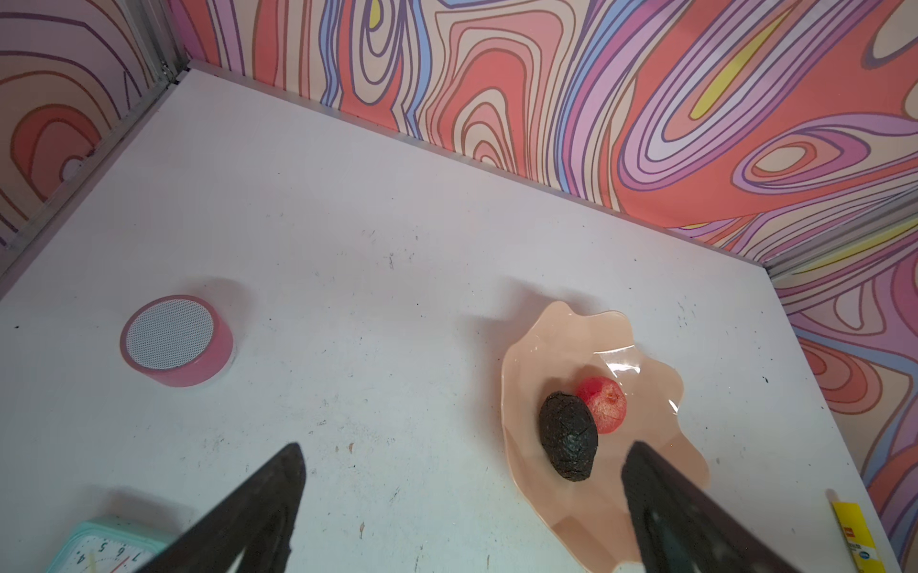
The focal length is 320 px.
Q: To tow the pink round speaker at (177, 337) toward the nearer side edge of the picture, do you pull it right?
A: no
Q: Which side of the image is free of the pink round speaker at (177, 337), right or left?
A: right
